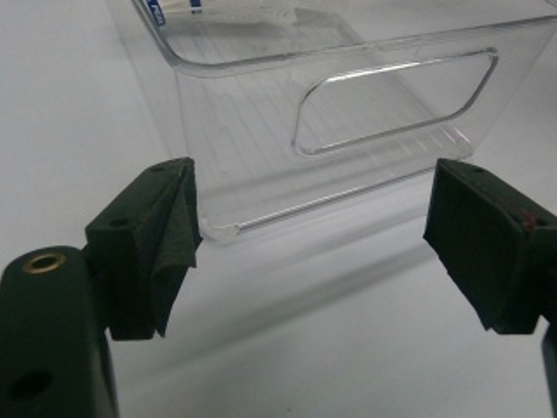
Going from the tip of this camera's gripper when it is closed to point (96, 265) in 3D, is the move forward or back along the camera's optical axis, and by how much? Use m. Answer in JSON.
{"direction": "back", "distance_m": 0.031}

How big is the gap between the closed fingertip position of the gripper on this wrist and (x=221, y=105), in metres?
0.036

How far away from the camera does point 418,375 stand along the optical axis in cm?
13.2

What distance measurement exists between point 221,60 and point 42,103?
0.332ft

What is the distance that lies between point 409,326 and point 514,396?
4.2 centimetres

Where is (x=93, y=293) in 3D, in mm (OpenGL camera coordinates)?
(-33, -15, -69)

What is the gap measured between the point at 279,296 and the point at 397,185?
85 millimetres

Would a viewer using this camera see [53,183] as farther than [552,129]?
No

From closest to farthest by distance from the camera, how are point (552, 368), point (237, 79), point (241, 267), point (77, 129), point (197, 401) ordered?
point (552, 368), point (237, 79), point (197, 401), point (241, 267), point (77, 129)

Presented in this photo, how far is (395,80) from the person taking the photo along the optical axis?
0.242m

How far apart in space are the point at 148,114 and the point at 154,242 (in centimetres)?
13.9

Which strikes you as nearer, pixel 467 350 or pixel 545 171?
pixel 467 350

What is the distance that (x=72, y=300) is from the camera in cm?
6.5

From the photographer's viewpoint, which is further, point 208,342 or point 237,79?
point 208,342

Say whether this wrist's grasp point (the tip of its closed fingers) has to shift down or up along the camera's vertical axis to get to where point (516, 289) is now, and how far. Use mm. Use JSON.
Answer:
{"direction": "down", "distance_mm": 22}

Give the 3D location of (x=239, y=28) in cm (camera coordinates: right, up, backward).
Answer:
(-2.7, 12.5, -26.2)

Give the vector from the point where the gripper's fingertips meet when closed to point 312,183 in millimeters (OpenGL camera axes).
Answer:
(7, 8, -74)

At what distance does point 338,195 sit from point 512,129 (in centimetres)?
13.0

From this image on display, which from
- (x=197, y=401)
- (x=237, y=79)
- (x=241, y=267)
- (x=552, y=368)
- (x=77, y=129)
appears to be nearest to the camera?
(x=552, y=368)

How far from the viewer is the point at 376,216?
0.174m

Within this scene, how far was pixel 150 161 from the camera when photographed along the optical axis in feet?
0.596

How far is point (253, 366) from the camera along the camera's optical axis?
0.426 ft

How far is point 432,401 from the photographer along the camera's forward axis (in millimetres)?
127

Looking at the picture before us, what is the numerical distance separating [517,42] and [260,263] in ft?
0.428

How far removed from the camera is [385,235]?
168mm

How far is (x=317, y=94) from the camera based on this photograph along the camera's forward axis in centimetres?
22.4

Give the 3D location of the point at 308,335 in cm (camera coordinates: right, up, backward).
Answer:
(1.1, -4.6, -13.8)
